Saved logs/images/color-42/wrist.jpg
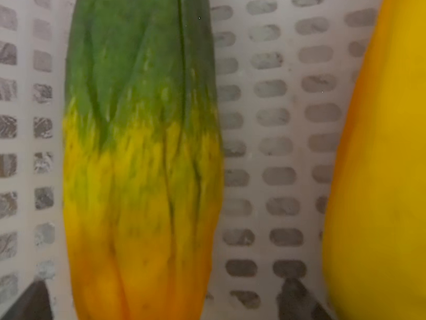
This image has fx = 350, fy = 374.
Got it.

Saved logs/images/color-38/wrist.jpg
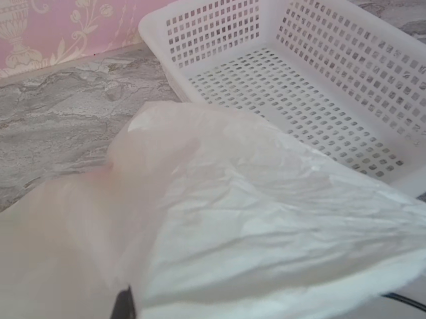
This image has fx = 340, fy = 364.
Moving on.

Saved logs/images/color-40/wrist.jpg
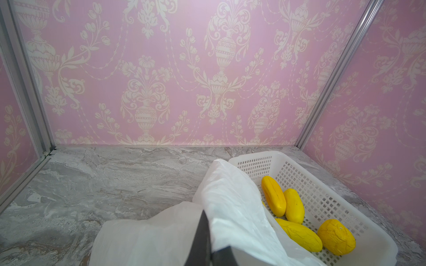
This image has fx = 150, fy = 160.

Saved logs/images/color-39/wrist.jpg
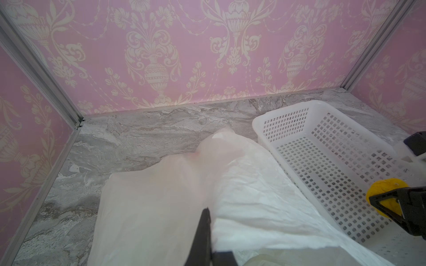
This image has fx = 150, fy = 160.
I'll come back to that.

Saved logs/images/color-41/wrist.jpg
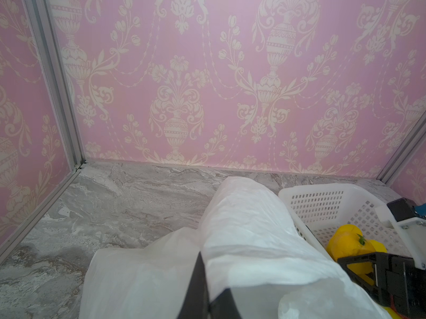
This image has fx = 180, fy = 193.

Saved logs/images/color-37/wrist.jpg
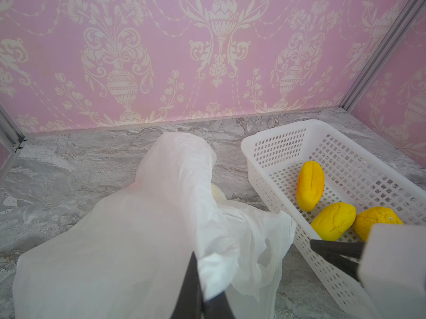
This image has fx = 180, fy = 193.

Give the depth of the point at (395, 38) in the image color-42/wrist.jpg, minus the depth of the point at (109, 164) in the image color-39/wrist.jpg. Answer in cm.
-33.6
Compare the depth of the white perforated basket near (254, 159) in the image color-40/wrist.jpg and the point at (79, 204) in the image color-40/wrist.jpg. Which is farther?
white perforated basket near (254, 159) in the image color-40/wrist.jpg
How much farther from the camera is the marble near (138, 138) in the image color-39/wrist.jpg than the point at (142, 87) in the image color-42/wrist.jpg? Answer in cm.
39.6
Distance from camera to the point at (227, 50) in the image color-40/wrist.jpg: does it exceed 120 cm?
no
